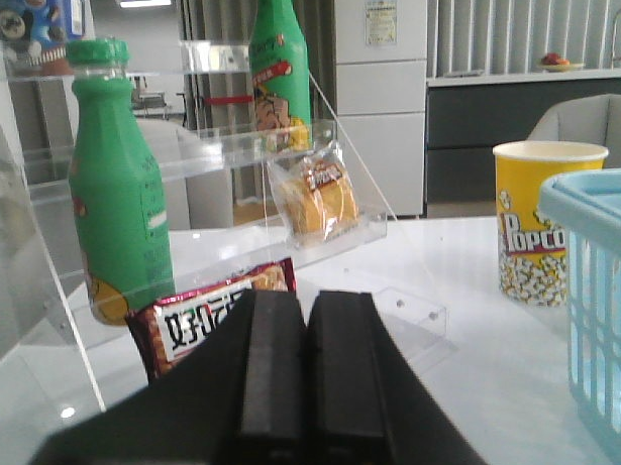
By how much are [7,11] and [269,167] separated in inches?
10.75

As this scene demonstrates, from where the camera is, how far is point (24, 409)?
0.458m

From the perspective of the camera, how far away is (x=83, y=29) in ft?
1.516

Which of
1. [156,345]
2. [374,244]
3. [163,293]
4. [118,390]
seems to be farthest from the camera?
[374,244]

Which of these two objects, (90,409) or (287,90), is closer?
(90,409)

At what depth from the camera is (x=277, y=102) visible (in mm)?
537

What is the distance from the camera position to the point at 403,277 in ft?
2.277

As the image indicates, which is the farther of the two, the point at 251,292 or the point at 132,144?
the point at 132,144

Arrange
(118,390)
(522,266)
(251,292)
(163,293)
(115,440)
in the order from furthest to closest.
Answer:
(522,266)
(118,390)
(163,293)
(251,292)
(115,440)

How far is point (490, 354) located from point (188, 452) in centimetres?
49.2

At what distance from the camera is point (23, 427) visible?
433mm

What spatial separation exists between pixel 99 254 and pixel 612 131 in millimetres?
1682

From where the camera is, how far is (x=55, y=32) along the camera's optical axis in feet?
1.439

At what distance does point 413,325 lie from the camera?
0.567 metres

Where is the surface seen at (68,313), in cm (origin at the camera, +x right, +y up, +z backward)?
(-16.6, -5.5, -34.3)

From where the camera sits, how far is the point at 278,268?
1.374 ft

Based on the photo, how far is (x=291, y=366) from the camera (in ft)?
0.287

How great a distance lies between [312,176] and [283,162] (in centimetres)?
4.5

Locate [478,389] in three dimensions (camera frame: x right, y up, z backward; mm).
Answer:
(150, -141, -453)

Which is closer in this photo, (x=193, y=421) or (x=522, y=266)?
(x=193, y=421)

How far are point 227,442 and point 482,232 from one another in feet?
2.776

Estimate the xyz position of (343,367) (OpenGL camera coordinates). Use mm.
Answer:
(6, -23, -85)

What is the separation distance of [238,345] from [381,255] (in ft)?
2.298
